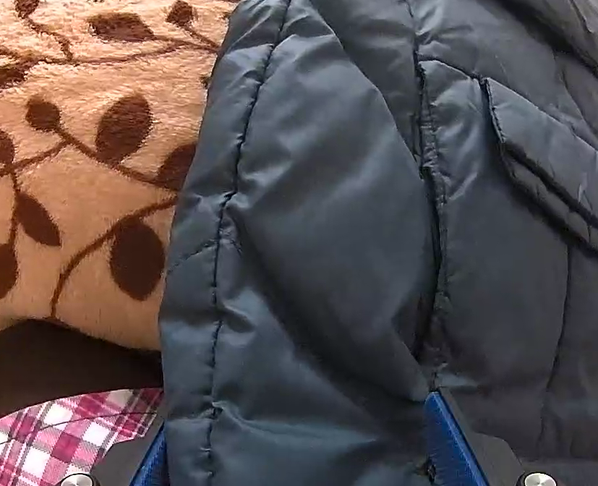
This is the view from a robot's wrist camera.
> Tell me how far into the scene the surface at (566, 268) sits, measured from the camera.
~15.1cm
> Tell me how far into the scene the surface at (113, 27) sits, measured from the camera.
~15.1cm
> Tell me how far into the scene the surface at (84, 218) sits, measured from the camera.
~13.5cm
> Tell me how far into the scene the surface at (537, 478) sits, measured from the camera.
~6.7cm
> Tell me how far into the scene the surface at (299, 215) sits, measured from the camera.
~10.8cm
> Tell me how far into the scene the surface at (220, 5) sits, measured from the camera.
~16.9cm
